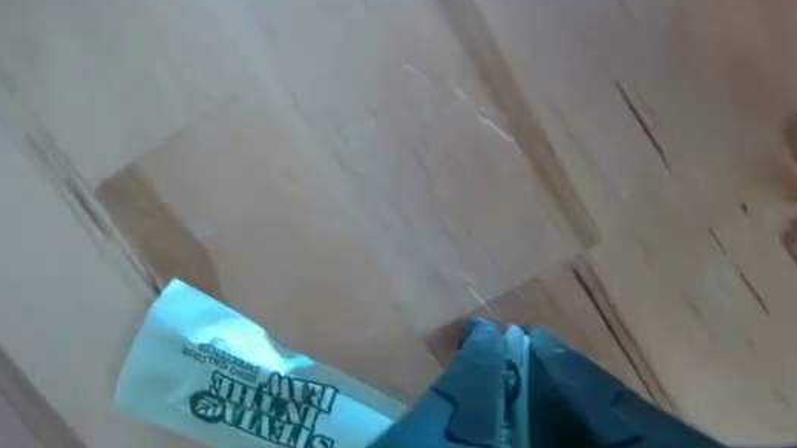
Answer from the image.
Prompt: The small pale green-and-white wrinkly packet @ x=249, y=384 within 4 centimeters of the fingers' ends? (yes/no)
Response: no

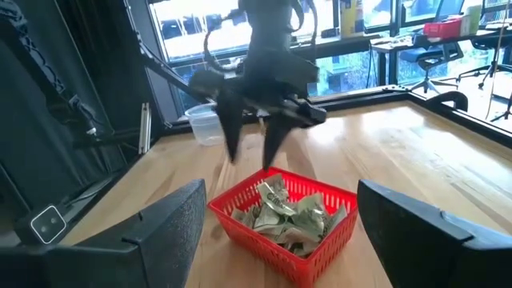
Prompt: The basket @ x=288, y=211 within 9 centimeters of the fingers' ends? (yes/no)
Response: no

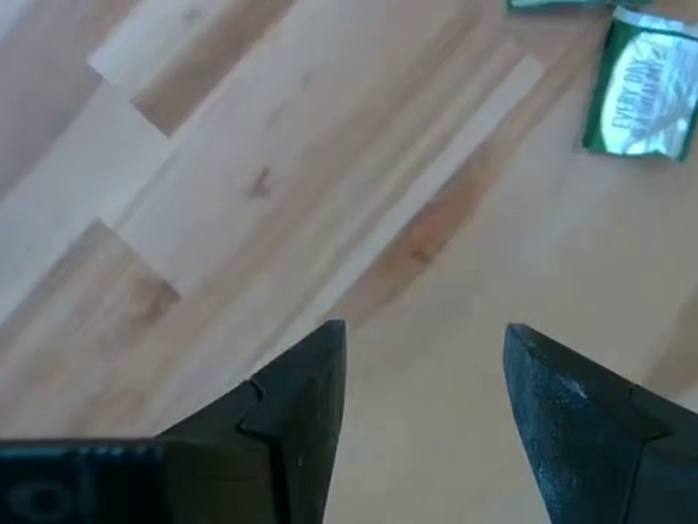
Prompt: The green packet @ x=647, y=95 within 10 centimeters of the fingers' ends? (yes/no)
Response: no

